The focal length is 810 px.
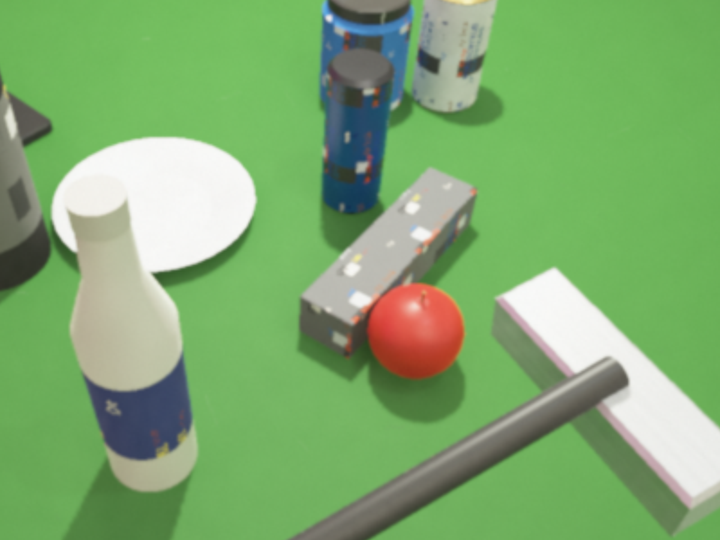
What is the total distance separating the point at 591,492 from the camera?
54.7 centimetres

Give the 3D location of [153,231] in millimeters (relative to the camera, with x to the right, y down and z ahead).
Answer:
(-179, -33, 687)

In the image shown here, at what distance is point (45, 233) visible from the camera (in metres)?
0.65

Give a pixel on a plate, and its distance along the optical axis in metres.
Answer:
[171,198], 0.718 metres

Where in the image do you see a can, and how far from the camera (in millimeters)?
(454, 38), 780 millimeters

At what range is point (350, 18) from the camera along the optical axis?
29.69 inches

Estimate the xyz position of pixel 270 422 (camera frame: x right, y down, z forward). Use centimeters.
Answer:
(-6.4, 10.9, 56.5)

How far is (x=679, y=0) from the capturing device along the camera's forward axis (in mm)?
1033

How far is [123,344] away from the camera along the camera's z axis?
1.363ft

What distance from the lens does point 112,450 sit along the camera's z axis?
1.614 ft

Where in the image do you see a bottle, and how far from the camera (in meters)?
(128, 342), 0.416 meters

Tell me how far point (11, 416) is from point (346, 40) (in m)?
0.45

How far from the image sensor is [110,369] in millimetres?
423

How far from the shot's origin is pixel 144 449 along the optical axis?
0.48 metres
